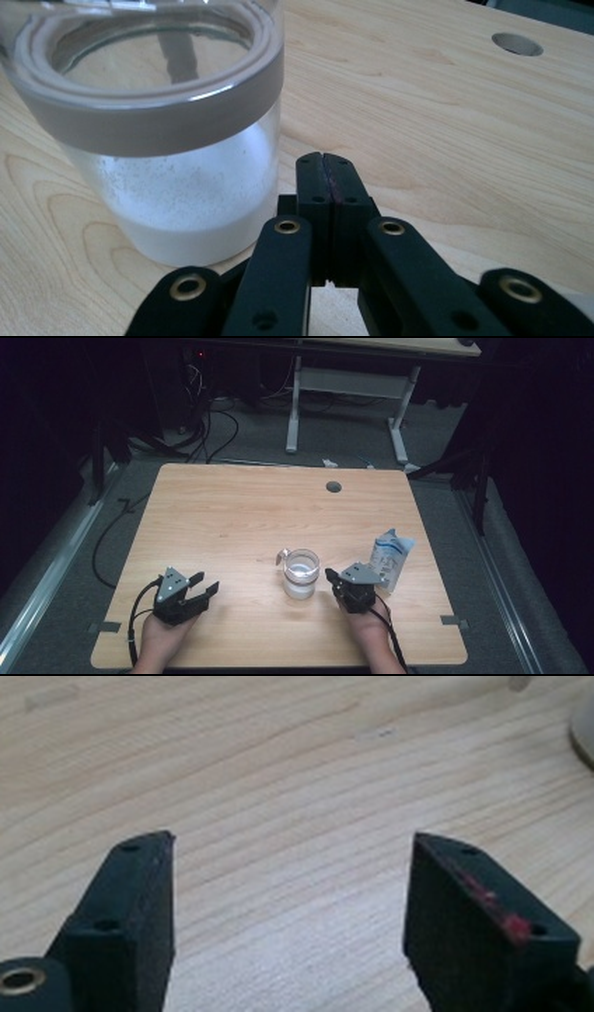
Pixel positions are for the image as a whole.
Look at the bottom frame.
Question: Estimate the true distance between point x=559, y=691 and point x=386, y=718.
Answer: 0.089 m

Question: Estimate the true distance between point x=455, y=889 and point x=545, y=688.
Answer: 0.221 m

Question: Estimate the true distance between point x=262, y=922 and point x=378, y=999.
Answer: 0.037 m

Question: how much further back is point x=559, y=691 compared to point x=455, y=889
Answer: 0.189 m

Question: Point x=545, y=688 — depth?
Answer: 0.277 m

Question: Depth reading at point x=386, y=718?
Answer: 0.244 m

Question: Point x=262, y=922 is less than 0.3 m from camera, true?
Answer: yes

Question: How far is point x=262, y=854 from me, looking through this camera?
Answer: 0.185 m

